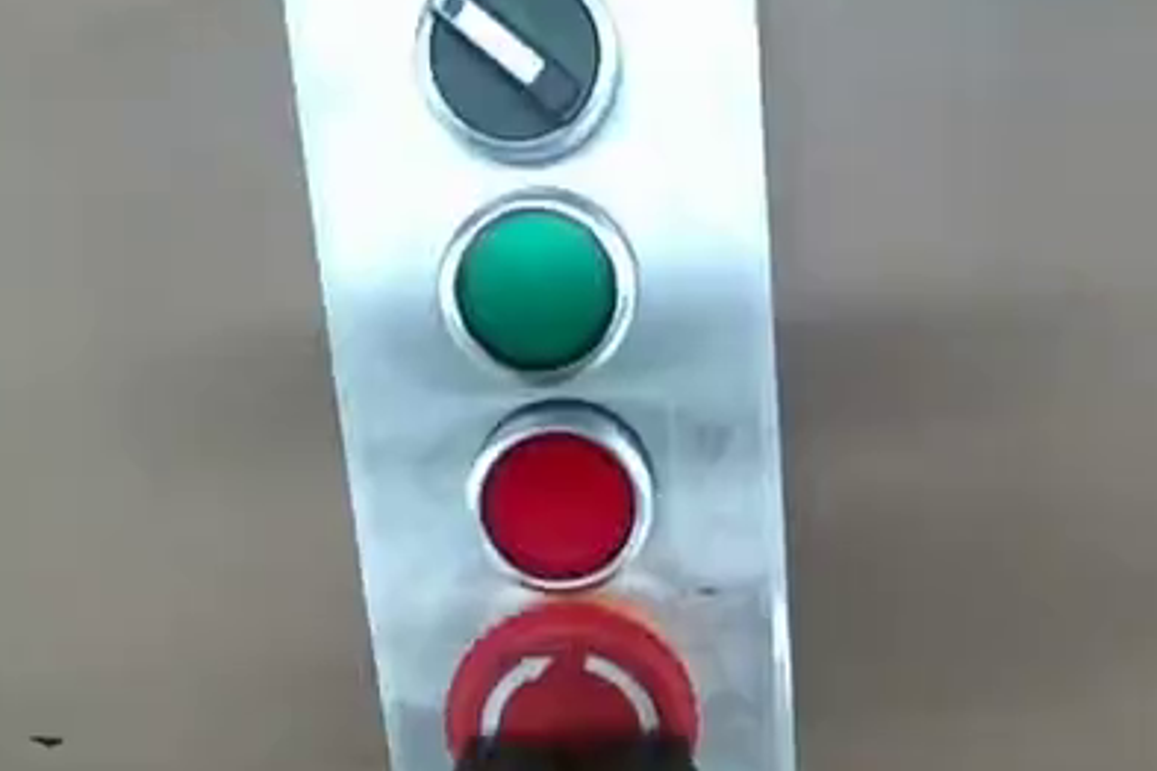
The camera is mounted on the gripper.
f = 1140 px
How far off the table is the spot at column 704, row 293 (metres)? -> Its height is 0.069 metres.
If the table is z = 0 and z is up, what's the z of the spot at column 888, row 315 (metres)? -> It's 0.000 metres up.
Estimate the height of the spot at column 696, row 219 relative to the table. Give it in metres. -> Its height is 0.069 metres.
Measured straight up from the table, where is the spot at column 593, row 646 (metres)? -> Its height is 0.089 metres.
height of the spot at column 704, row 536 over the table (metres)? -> Its height is 0.069 metres.
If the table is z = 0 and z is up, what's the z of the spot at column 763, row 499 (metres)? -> It's 0.069 metres up.
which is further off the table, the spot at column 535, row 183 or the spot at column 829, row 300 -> The spot at column 535, row 183 is higher.
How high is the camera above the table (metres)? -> The camera is at 0.247 metres.
